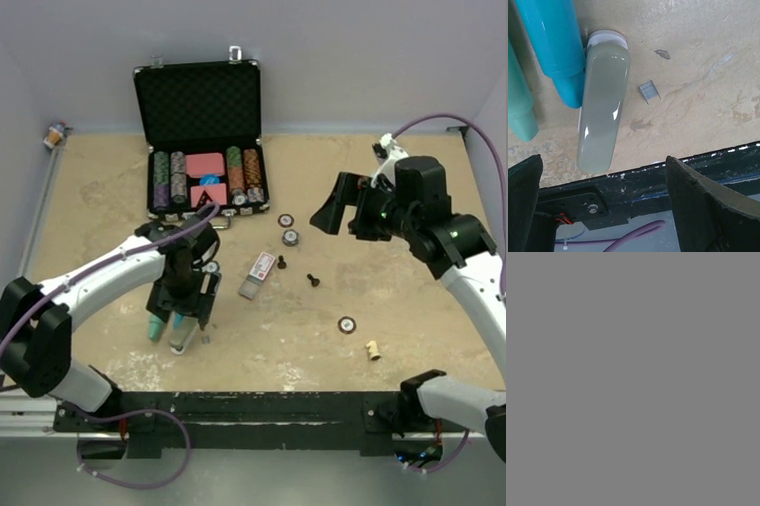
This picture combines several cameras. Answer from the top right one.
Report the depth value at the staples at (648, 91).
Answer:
21.0 cm
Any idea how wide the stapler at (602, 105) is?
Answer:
2.7 cm
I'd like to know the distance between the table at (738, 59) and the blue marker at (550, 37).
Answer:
15.0 cm
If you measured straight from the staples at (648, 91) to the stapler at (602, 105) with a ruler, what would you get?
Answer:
6.3 cm
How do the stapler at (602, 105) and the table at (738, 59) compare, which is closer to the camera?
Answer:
the stapler
